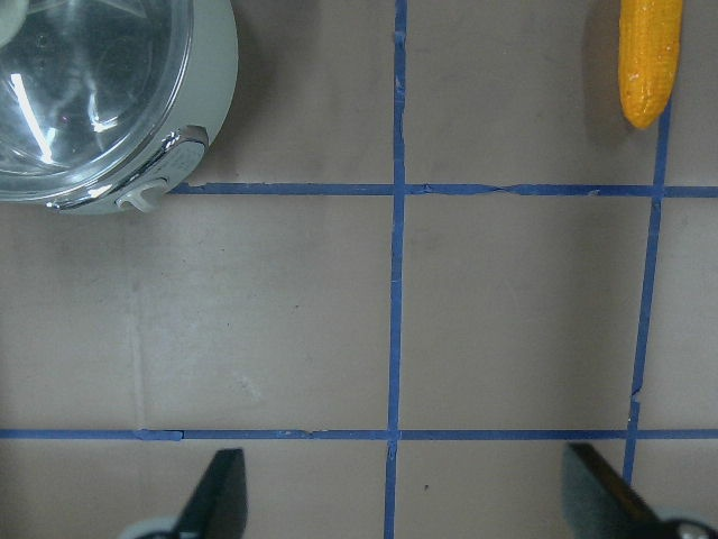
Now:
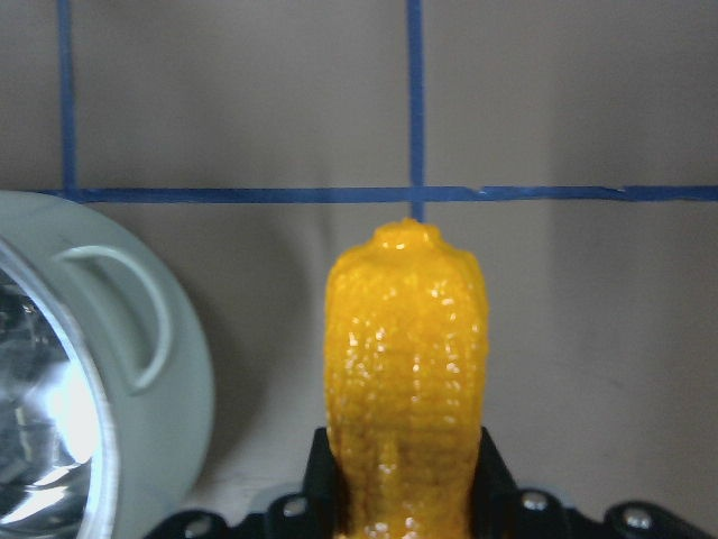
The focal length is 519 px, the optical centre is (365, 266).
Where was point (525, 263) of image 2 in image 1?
out of view
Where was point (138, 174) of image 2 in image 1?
out of view
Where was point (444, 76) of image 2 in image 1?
out of view
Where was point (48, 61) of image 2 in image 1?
out of view
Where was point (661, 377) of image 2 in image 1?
[583, 53]
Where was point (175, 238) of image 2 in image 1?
out of view
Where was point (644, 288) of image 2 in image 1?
out of view
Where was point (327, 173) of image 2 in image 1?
out of view
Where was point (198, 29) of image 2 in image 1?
out of view
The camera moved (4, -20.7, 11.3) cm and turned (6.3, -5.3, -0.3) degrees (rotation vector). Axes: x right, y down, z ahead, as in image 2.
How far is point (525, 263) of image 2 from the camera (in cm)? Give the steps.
Same point in image 1: out of view, so can't triangulate
Estimated depth ≈ 33.8 cm
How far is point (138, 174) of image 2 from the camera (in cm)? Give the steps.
Same point in image 1: out of view, so can't triangulate
Estimated depth ≈ 35.4 cm
